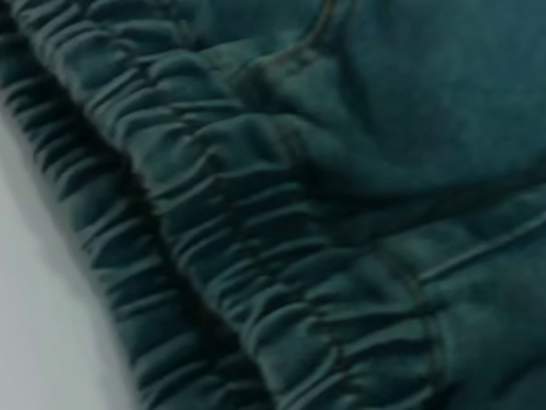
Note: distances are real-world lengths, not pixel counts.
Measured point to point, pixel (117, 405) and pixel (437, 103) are 13.1 cm apart.
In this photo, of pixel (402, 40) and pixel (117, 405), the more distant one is pixel (402, 40).
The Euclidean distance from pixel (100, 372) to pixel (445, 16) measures 16.0 cm.
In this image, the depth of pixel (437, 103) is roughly 29.0 cm.
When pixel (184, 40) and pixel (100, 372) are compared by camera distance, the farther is pixel (184, 40).
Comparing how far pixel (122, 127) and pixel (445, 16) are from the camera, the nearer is pixel (122, 127).
